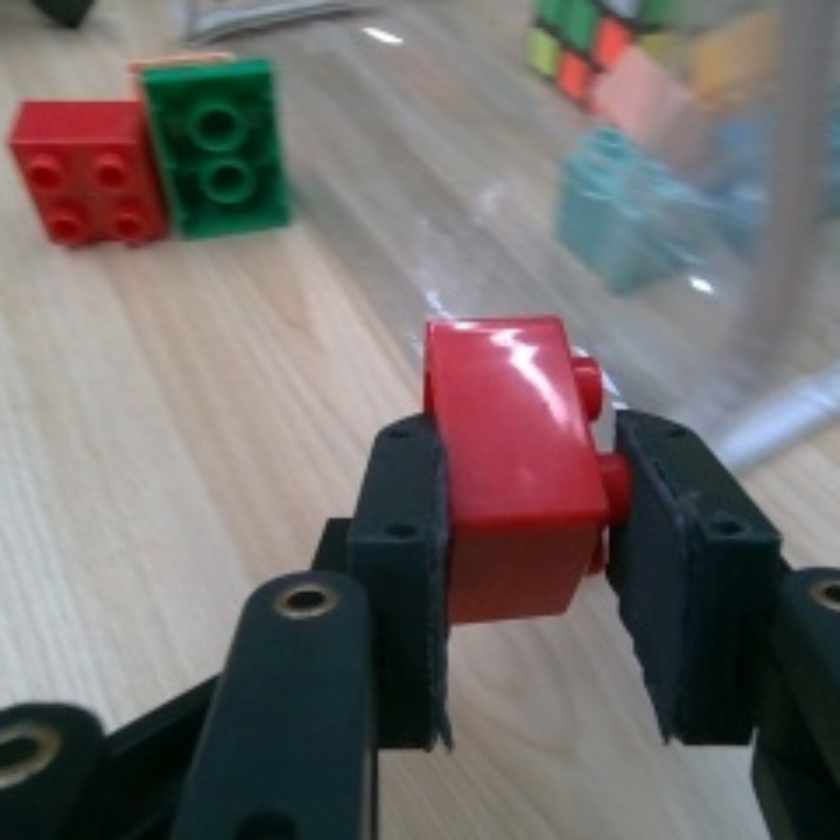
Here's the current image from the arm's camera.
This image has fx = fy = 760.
the green brick at (218, 145), width
[mm]
=> 30 mm.
what is distance between the green brick at (218, 145) and the red brick at (85, 169)
[mm]
=> 34 mm.
